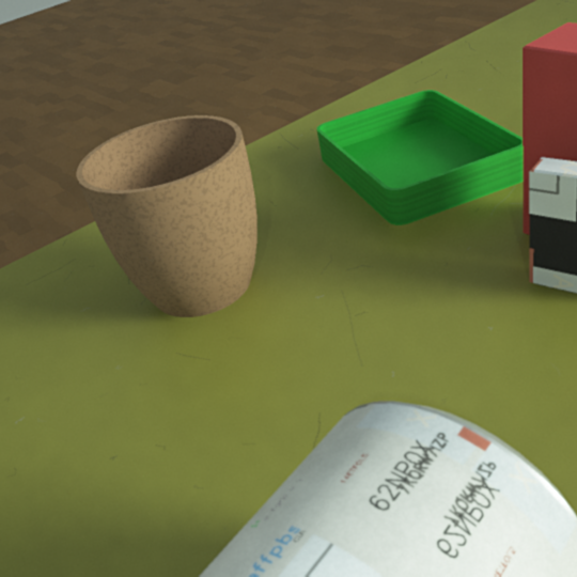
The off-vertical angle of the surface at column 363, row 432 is 66°.
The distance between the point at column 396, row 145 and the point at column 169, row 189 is 194 mm.
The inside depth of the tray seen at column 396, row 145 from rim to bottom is 18 mm.
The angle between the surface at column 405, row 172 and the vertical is 90°.
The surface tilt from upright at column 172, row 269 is 8°.
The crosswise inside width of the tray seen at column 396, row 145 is 77 mm.
